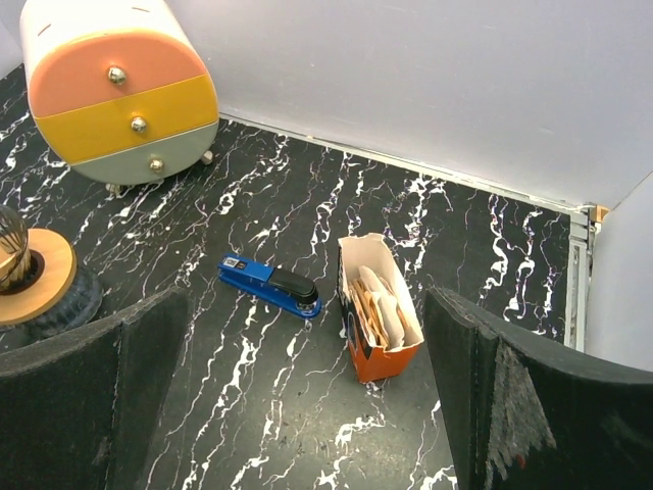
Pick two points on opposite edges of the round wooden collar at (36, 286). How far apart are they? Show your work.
Real size ~ 10.8 cm
Opposite edges: (21, 322), (59, 235)
Size in the image = sqrt((59 - 21)**2 + (322 - 235)**2) = 95 px
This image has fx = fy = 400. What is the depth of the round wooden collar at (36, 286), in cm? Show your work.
Distance from the camera = focal length * real size / size in the image = 400 * 10.8 / 95 = 45.5 cm
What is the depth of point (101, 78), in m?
0.487
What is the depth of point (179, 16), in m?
0.651
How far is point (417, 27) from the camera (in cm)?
54.3
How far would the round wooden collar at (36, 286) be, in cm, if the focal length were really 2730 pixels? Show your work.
Distance from the camera = focal length * real size / size in the image = 2730 * 10.8 / 95 = 310.4 cm
